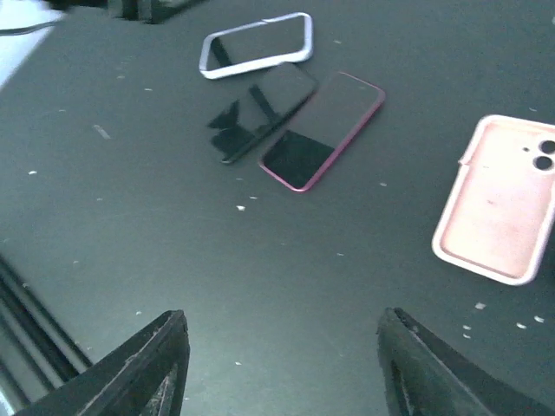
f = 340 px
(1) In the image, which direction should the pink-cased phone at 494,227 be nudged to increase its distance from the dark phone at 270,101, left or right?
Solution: right
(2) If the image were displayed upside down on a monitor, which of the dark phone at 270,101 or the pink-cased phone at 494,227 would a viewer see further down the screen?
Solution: the dark phone
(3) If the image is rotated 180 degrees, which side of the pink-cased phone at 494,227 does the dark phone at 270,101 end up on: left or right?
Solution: right
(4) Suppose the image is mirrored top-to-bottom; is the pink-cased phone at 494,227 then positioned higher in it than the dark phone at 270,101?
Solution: yes
